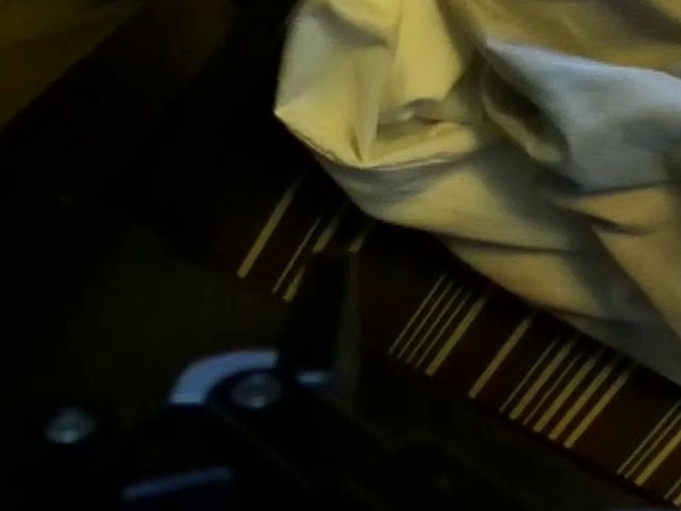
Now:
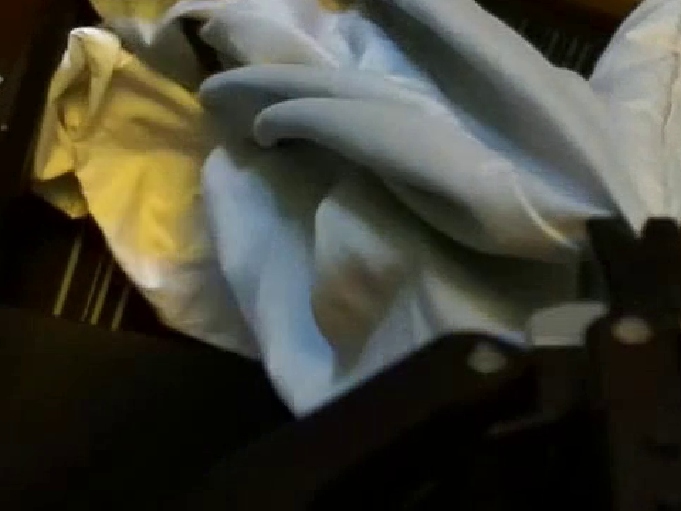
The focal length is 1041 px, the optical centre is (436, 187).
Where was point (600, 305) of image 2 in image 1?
on the gripper
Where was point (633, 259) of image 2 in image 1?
on the gripper
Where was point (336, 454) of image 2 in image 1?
on the gripper
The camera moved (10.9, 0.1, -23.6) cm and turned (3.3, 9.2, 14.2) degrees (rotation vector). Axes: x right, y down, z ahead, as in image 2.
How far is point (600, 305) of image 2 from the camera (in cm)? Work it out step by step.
Match in image 1: it moves with the camera, so can't triangulate
Estimated depth ≈ 14.4 cm
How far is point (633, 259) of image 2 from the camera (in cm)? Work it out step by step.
Match in image 1: it moves with the camera, so can't triangulate
Estimated depth ≈ 15.2 cm
